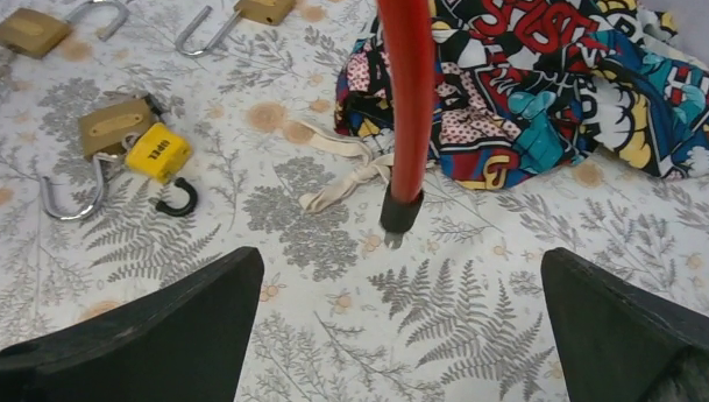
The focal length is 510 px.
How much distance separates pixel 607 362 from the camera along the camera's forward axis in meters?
0.10

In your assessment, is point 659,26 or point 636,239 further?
point 659,26

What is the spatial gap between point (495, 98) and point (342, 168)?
155 mm

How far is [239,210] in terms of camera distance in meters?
0.47

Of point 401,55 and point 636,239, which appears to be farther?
point 636,239

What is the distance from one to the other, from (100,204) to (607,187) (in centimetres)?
46.9

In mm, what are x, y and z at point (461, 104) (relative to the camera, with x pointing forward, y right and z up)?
(461, 100, 90)

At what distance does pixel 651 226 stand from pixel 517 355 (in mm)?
179

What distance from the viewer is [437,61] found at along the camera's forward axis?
457 millimetres

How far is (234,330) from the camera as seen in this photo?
0.426 feet

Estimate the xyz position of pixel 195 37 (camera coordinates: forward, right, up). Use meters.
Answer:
(0.586, -0.178, 0.184)

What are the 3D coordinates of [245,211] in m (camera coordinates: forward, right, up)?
(0.466, -0.097, -0.009)

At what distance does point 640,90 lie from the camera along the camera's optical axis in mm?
415

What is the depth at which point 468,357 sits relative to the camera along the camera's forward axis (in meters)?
0.39

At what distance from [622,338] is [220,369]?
0.287ft

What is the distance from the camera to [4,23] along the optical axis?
1.942 feet

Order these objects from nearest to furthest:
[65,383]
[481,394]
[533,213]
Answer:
1. [65,383]
2. [481,394]
3. [533,213]

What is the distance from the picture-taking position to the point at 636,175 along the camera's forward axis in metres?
0.46

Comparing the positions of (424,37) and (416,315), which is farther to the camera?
(416,315)

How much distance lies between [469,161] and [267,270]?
0.20 meters

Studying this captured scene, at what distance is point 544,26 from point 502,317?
29.4cm

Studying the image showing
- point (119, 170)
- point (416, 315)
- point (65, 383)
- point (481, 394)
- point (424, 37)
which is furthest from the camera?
point (119, 170)

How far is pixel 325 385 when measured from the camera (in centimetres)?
38.3
